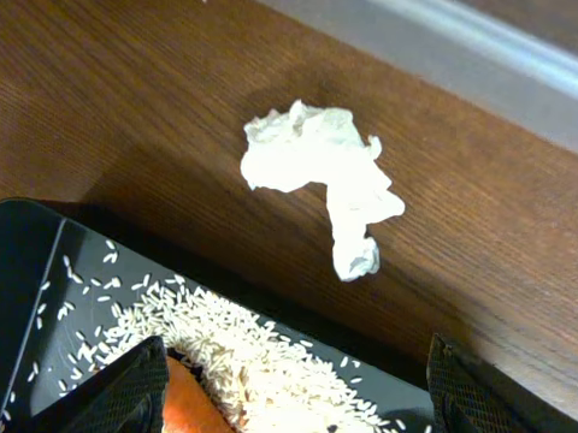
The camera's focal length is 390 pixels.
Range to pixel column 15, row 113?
21.3 centimeters
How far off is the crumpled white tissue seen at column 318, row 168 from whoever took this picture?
17.5 centimeters
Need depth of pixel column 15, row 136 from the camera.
21.5 centimeters
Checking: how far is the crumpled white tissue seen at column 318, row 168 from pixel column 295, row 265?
5.2 centimeters
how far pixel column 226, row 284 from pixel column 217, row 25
12.5 centimeters
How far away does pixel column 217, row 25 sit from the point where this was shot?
18.8 centimeters
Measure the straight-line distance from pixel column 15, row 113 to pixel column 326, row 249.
18.2 centimeters
